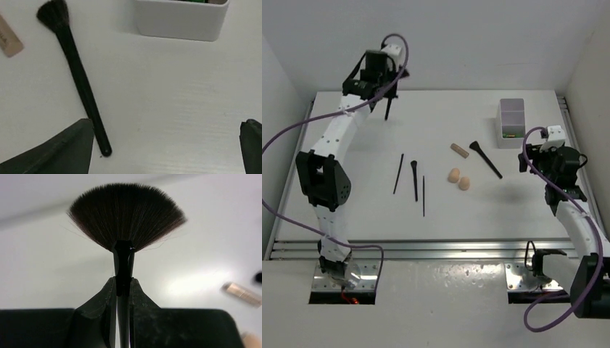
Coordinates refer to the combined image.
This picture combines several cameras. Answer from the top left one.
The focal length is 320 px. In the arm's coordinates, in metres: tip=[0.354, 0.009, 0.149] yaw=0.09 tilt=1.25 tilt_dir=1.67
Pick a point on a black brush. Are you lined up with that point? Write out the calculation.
Black brush: at (75, 74)
Going straight down, the gripper lands at: (172, 170)
Error right in the picture ~ -0.102 m
Error up in the picture ~ 0.098 m
Picture right, in the arm's axes = (cos(yaw), sin(yaw)) = (cos(0.09), sin(0.09)) = (0.996, 0.090)
Picture up, in the arm's axes = (-sin(yaw), cos(yaw)) = (-0.090, 0.996)
Move = error right * picture right + error up * picture up = -0.102 * (0.996, 0.090) + 0.098 * (-0.090, 0.996) = (-0.110, 0.088) m
Target = tip + move = (0.354, 0.009) + (-0.110, 0.088) = (0.244, 0.097) m
Length of the move = sqrt((-0.110)**2 + 0.088**2) = 0.141 m
Lined up (within 0.02 m)? 0.141 >= 0.02, so no
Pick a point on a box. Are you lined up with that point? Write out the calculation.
Box: at (183, 17)
Going straight down, the gripper lands at: (172, 170)
Error right in the picture ~ 0.013 m
Error up in the picture ~ 0.140 m
Picture right, in the arm's axes = (cos(yaw), sin(yaw)) = (cos(0.09), sin(0.09)) = (0.996, 0.090)
Picture up, in the arm's axes = (-sin(yaw), cos(yaw)) = (-0.090, 0.996)
Move = error right * picture right + error up * picture up = 0.013 * (0.996, 0.090) + 0.140 * (-0.090, 0.996) = (0.000, 0.141) m
Target = tip + move = (0.354, 0.009) + (0.000, 0.141) = (0.354, 0.150) m
Length of the move = sqrt(0.000**2 + 0.141**2) = 0.141 m
Lined up (within 0.02 m)? 0.141 >= 0.02, so no
